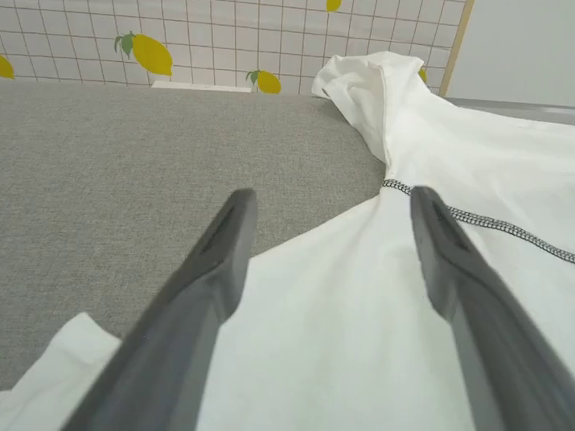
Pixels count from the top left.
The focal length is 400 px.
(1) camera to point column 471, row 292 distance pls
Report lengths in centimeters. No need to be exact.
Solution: Roughly 7 cm.
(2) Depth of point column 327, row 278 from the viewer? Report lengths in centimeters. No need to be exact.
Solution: Roughly 22 cm.
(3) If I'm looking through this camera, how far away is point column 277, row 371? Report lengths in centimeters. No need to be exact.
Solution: Roughly 18 cm.
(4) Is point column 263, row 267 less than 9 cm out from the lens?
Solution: No.
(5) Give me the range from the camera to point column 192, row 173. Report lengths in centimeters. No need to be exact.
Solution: Roughly 28 cm.
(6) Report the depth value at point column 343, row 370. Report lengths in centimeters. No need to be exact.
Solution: Roughly 18 cm.
